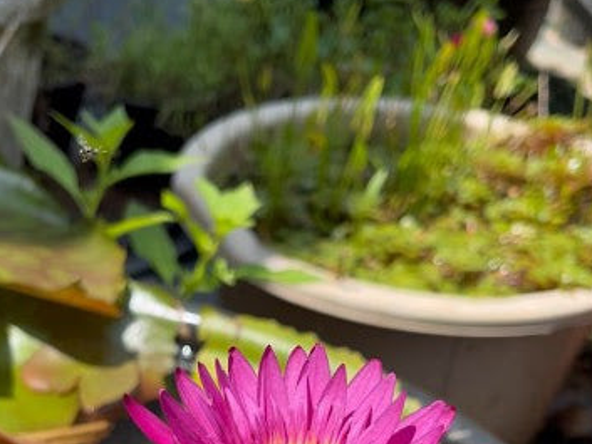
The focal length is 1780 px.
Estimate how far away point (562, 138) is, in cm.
197.3
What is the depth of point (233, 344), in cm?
109.6
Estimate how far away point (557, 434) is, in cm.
202.8
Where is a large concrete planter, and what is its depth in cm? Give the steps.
Location: (411, 322)
Edges: (183, 151), (552, 392)
Size in pixels = sqrt((552 - 183)^2 + (392 - 151)^2) = 441 px
True size: about 40.0 cm
Distance = focal length * true size / size in pixels = 1780 * 40.0 / 441 = 161.5 cm
